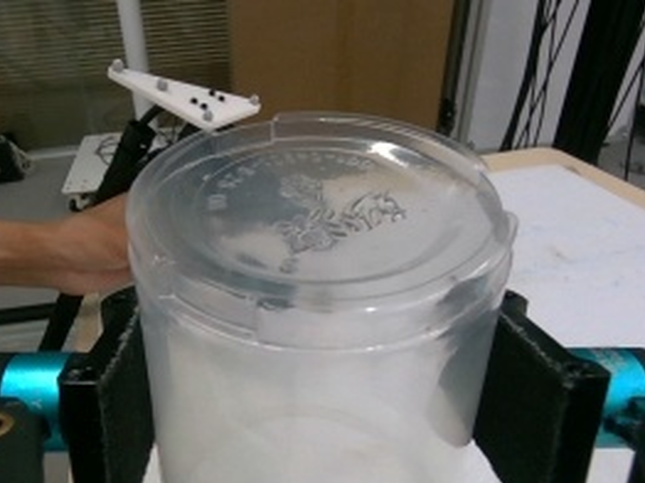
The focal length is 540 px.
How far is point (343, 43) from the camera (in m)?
1.823
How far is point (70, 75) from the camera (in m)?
2.401
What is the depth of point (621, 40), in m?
1.200
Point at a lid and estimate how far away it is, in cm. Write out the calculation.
Location: (311, 213)
Edge pixels: (130, 240), (494, 195)
Apparent size = sqrt((494 - 130)**2 + (240 - 195)**2) = 367 px
Physical size ~ 5.5 cm
Depth = focal length * physical size / apparent size = 540 * 5.5 / 367 = 8.1 cm
